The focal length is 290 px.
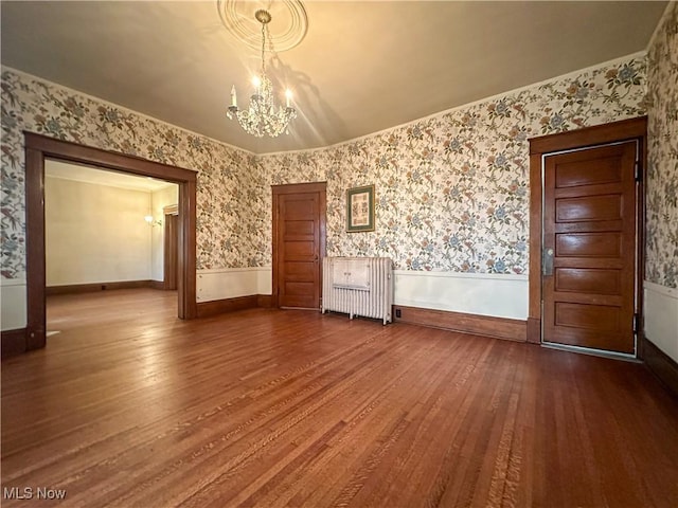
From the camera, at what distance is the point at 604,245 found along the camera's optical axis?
273cm

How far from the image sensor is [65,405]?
1.82 metres

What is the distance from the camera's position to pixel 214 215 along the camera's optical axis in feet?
14.9

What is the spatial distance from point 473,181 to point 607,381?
2.25 m

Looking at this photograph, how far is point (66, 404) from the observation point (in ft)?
6.03

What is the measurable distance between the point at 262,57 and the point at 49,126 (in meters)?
2.42

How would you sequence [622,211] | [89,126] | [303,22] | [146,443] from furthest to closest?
[89,126]
[622,211]
[303,22]
[146,443]

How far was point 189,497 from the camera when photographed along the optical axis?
1.12 m

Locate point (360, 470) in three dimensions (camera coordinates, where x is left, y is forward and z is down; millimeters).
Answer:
(-97, 1280, 968)

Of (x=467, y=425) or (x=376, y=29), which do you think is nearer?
(x=467, y=425)

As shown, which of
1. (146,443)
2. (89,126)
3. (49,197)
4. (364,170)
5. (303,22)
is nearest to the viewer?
(146,443)

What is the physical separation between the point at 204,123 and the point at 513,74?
3.72 metres

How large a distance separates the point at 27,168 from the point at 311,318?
11.7 feet

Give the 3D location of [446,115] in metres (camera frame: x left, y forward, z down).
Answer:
(-1.35, 3.60, -1.74)

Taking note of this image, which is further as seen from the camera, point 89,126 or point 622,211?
point 89,126

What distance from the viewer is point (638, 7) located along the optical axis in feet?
6.83

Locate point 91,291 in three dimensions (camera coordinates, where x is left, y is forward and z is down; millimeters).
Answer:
(5982, 6930, 910)

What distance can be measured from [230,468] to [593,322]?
3332mm

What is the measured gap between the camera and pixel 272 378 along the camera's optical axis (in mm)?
2217

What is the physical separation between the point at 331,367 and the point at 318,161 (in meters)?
3.51

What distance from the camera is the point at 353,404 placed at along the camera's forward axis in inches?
72.3

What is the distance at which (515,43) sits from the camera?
2.43 meters
